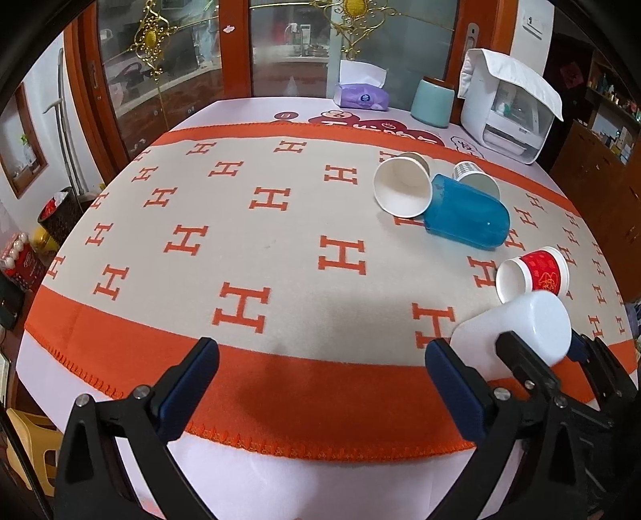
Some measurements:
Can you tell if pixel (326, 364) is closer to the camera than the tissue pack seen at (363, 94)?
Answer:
Yes.
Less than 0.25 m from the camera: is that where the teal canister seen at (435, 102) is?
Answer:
No.
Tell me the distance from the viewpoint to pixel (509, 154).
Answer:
0.487 m.
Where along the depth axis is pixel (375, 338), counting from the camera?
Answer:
0.192 m.
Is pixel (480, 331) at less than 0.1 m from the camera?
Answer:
No.
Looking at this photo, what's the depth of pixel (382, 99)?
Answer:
0.520 m.
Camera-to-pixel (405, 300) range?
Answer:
0.214 m.
